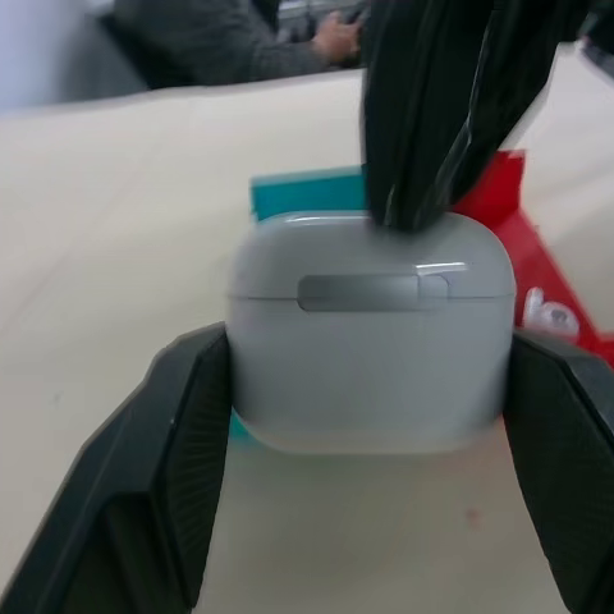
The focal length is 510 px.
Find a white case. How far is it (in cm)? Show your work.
Location: (371, 333)
Edge pixels: (228, 333), (511, 333)
Span in pixels = 511 - 228 = 283 px
Actual span ≈ 5.0 cm
Distance from the camera = focal length · actual span / span in pixels = 510 · 5.0 / 283 = 9.0 cm
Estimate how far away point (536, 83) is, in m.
0.091
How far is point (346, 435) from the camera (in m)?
0.089
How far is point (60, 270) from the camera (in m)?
0.343
